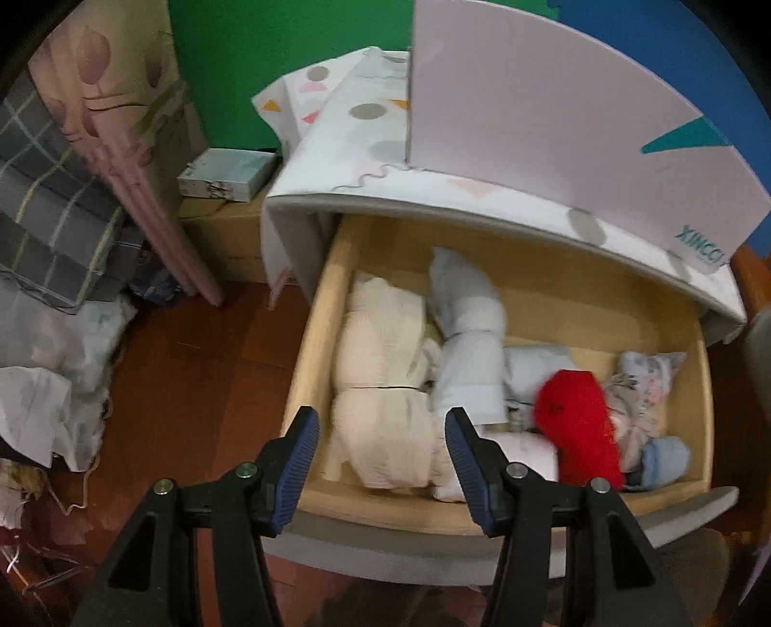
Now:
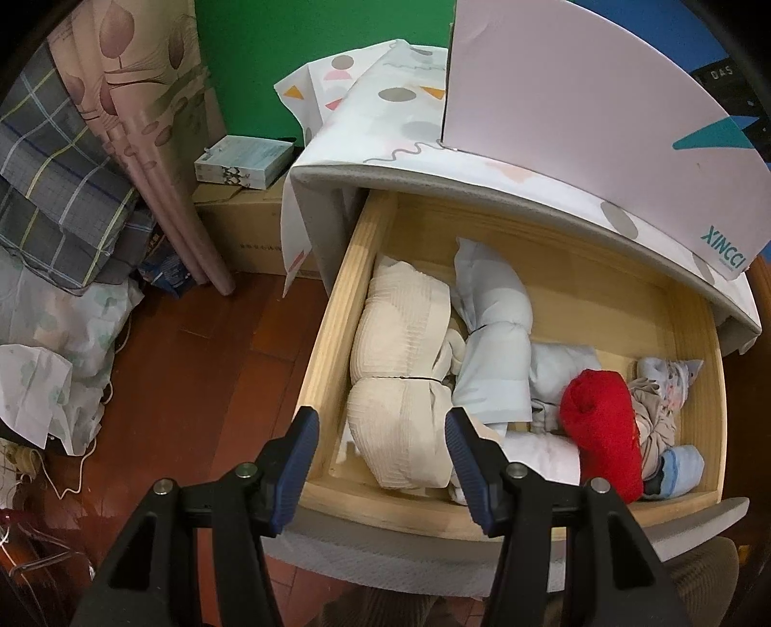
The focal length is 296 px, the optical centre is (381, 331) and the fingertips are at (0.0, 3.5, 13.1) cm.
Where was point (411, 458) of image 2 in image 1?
[392, 461]
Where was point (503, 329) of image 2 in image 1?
[475, 336]
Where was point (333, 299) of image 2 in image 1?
[313, 316]
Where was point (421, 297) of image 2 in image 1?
[395, 312]
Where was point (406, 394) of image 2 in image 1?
[385, 402]
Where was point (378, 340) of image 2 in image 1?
[357, 353]
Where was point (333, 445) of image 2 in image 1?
[322, 450]
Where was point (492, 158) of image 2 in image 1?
[456, 175]
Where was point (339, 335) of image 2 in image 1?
[320, 350]
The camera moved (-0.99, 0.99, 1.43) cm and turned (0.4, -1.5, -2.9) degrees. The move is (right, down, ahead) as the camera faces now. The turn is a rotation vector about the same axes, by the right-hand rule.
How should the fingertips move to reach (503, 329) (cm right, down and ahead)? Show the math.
Match in image 1: (475, 336)
Lens distortion: too large to triangulate
Depth by eye: about 18.5 cm
Right of the camera: about 8.1 cm
Down from the camera: about -0.2 cm
Offset = (right, down, depth) - fingertips = (8.1, -0.2, 18.5) - (0.0, 3.5, 13.1) = (8.1, -3.7, 5.4) cm
Between the fingers? no
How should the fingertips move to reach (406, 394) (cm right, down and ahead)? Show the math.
Match in image 1: (385, 402)
Lens distortion: small
With the camera's turn undone = (385, 402) rotated by (-0.4, 1.5, 2.9) degrees = (389, 405)
Shift in x = 389 - 406 = -17 px
Pixels from centre = 389 - 381 = 8 px
Depth = (focal length * move right - pixels from centre * move ahead) / shift = (296 * (-0.99) - 8 * 1.43) / (-17) = (-293.04 - 11.44) / (-17) = -304.48 / (-17) = 17.9 cm
Right of the camera = (x - centre x) * depth / focal length = (406 - 381) * 17.9 / 296 = 1.5 cm
Down from the camera = (y - centre y) * depth / focal length = (394 - 331) * 17.9 / 296 = 3.8 cm
Offset = (right, down, depth) - fingertips = (1.5, 3.8, 17.9) - (0.0, 3.5, 13.1) = (1.5, 0.3, 4.8) cm
Between the fingers? no
